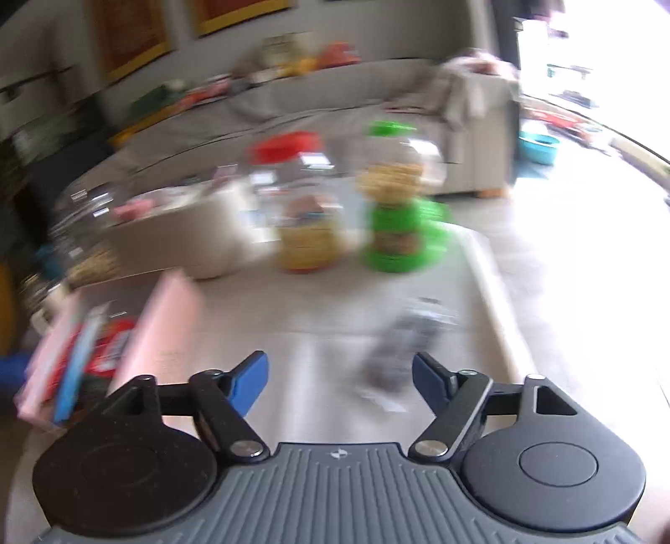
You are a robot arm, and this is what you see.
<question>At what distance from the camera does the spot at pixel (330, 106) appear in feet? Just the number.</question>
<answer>5.6</answer>
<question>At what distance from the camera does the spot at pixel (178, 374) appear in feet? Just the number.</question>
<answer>0.9</answer>
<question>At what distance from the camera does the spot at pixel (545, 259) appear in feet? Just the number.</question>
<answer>3.4</answer>
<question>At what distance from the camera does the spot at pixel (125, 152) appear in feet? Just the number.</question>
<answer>5.8</answer>
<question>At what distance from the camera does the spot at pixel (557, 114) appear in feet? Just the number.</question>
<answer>7.8</answer>
